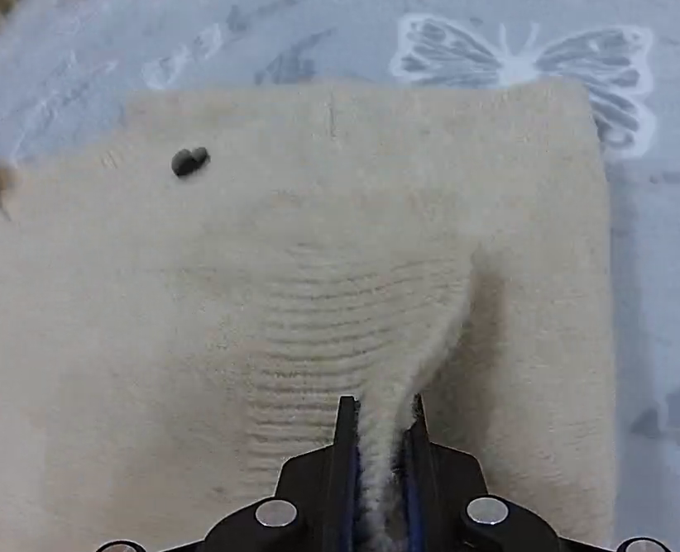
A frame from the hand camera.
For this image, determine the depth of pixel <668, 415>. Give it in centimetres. Depth: 11.8 centimetres.
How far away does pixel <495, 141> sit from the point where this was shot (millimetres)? Looks like 185 millimetres.
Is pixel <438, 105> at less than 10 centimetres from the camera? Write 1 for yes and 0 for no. 0
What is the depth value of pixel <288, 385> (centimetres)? Somewhere near 14.6 centimetres.
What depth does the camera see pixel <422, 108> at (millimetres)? I'd say 202 millimetres.
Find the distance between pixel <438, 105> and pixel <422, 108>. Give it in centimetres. Roughly 0.7 centimetres in a straight line.
